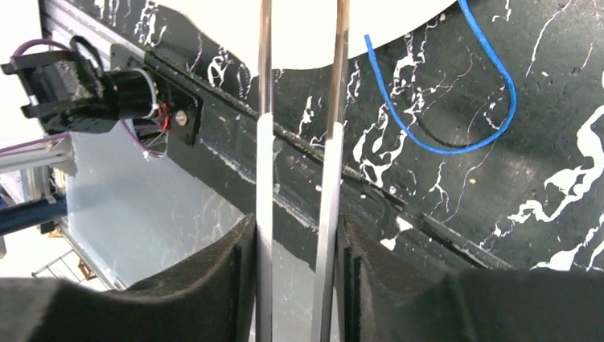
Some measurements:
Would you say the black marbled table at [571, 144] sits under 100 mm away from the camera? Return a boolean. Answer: False
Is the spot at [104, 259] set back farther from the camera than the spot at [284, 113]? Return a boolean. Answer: True
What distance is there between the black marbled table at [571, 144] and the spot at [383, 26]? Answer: 158 mm
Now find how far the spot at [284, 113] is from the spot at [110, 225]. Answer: 528 mm
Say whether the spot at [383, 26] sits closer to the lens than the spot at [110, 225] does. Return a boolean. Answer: True
